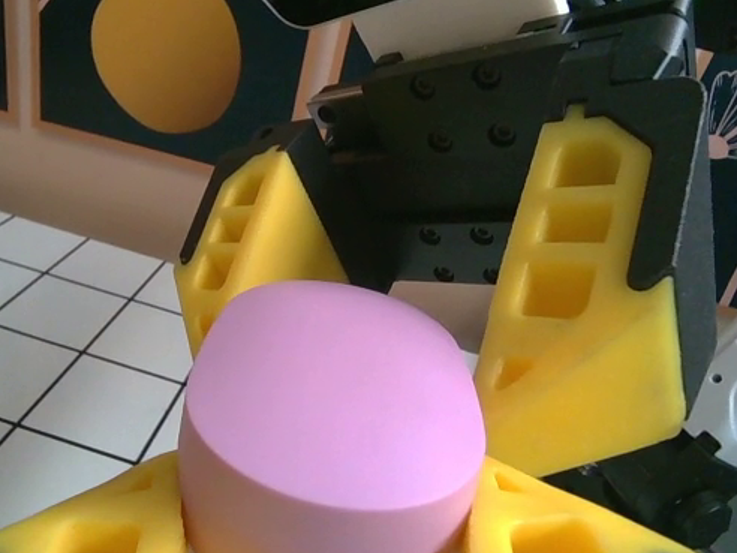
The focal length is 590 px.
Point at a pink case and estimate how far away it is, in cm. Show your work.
Pixel: (333, 423)
Edges: (181, 428), (475, 487)
Size in pixels = sqrt((475 - 181)^2 + (487 - 428)^2) = 300 px
Real size ≈ 3.4 cm
Depth = focal length * real size / size in pixels = 590 * 3.4 / 300 = 6.7 cm
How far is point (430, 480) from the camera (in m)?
0.06
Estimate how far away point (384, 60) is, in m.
0.16
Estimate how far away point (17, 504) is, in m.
0.40
